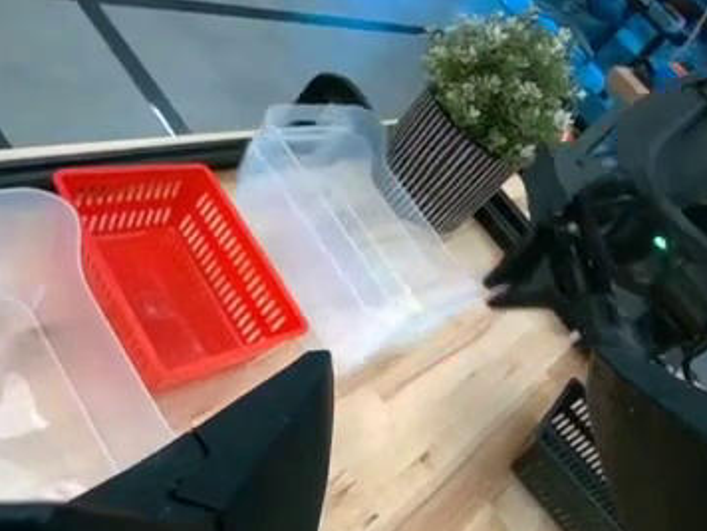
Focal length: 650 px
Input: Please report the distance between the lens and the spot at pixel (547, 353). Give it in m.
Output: Around 0.701 m.
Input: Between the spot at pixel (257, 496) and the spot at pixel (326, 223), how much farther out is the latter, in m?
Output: Around 0.427 m.
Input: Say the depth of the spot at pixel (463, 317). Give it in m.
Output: Around 0.655 m.
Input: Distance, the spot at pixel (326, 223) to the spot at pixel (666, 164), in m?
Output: Around 0.248 m.
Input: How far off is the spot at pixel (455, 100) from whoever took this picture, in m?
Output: Around 0.625 m.
